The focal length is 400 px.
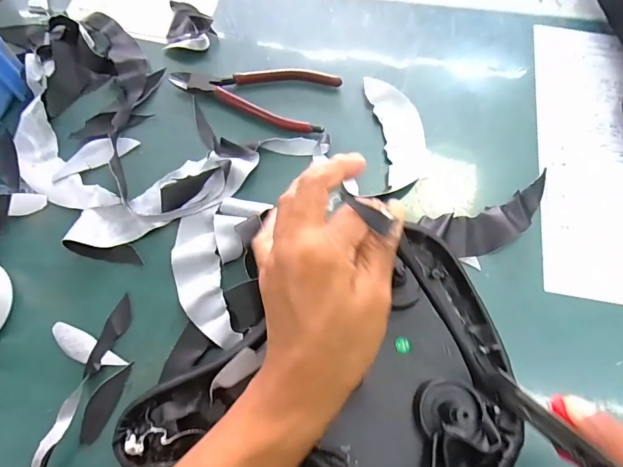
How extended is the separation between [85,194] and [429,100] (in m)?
0.328

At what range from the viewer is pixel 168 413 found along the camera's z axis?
246 millimetres

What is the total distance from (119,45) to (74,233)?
203 mm

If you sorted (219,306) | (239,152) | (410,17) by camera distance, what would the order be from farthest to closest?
(410,17) > (239,152) > (219,306)

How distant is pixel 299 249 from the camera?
19.8cm

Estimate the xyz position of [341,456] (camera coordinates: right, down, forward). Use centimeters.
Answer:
(1.7, 12.8, 22.8)

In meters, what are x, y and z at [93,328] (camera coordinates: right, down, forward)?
(-0.167, 0.073, 0.305)

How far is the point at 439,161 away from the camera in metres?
0.359

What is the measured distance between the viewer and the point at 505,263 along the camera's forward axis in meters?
0.330

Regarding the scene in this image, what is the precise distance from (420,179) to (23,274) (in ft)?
1.126

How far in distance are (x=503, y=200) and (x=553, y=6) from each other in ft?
0.878

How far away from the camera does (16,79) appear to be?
1.194ft

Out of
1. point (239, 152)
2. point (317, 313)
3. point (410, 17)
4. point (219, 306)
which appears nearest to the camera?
point (317, 313)

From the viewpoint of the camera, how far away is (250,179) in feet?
1.155

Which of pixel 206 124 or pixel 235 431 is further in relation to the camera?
pixel 206 124

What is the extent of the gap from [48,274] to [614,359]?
452mm

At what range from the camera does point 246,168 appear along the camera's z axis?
34.7 centimetres

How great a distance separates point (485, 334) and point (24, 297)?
35.3 centimetres

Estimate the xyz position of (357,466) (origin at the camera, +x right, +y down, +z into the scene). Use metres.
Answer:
(0.026, 0.133, 0.226)

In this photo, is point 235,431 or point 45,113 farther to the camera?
point 45,113

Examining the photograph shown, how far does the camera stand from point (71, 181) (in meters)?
0.345

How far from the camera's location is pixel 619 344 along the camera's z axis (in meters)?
0.309

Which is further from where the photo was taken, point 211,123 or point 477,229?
point 211,123
